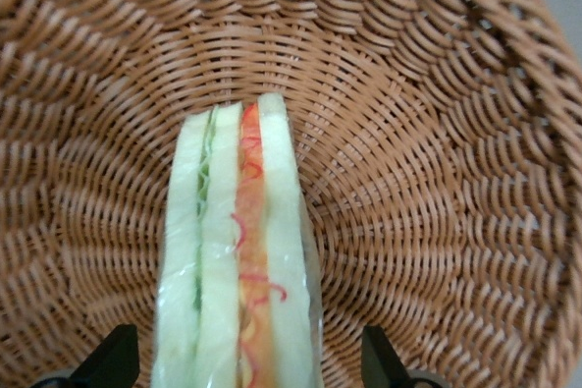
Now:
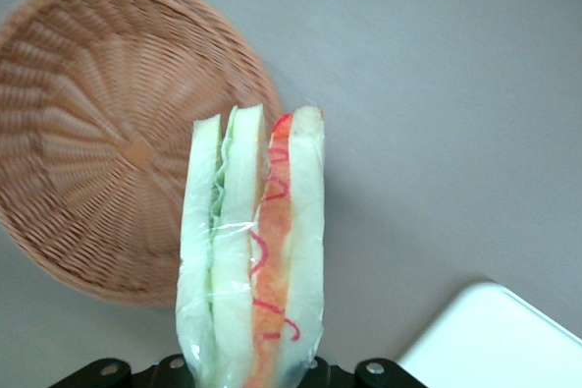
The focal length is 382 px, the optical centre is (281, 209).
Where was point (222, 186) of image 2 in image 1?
moved
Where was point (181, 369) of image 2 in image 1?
on the gripper
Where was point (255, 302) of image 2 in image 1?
moved
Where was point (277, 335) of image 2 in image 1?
moved
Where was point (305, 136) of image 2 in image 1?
moved
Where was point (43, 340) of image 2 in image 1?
out of view
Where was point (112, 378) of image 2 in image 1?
on the gripper
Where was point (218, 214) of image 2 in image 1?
moved
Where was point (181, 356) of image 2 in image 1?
on the gripper
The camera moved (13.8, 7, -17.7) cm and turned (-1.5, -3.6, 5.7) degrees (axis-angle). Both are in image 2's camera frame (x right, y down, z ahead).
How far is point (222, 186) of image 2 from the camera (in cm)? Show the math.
In image 1: it moved, so can't triangulate
Depth by eye: about 12.5 cm
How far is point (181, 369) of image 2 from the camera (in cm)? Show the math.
In image 1: it moves with the camera, so can't triangulate
Depth by eye: about 11.3 cm
